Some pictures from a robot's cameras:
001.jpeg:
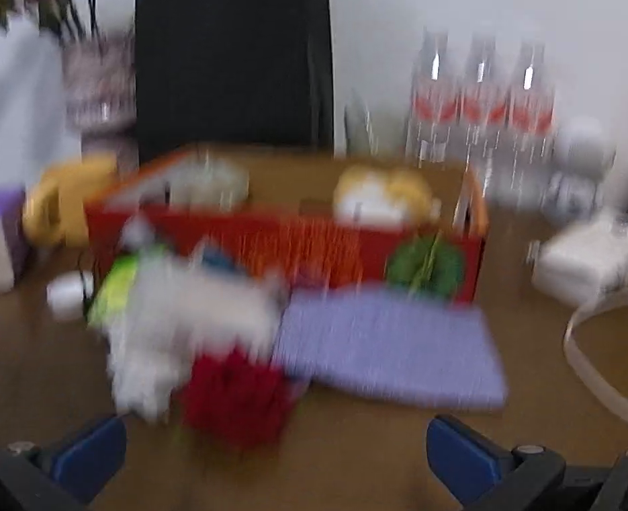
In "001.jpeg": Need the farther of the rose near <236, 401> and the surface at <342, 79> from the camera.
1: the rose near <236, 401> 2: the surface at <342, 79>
2
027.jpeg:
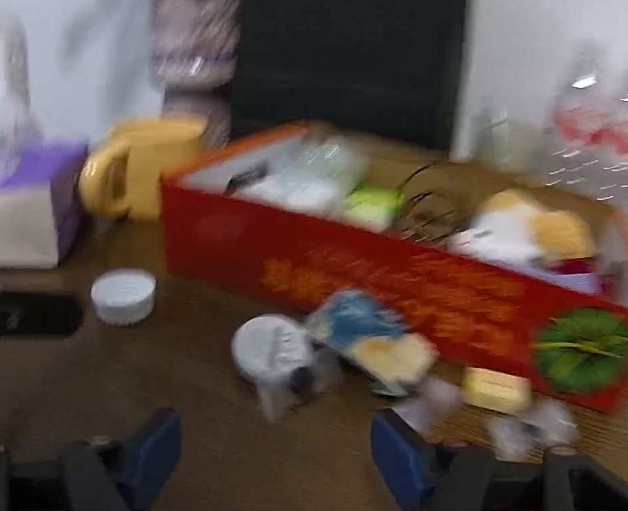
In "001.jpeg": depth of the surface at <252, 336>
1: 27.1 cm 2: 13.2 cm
1
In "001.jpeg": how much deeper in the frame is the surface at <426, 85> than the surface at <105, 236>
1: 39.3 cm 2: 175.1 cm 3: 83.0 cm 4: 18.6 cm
4
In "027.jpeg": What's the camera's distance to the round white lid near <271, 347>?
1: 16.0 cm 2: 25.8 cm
2
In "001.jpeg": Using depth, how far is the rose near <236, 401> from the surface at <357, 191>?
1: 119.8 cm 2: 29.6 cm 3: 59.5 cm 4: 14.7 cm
2
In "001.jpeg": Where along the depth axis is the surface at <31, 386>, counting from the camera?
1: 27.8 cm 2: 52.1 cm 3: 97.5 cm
1
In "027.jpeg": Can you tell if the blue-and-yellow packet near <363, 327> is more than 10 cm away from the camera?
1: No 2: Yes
2
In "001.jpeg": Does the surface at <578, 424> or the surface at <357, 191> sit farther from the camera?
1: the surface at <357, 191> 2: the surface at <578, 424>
1
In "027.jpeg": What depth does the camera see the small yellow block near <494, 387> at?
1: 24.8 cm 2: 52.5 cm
1
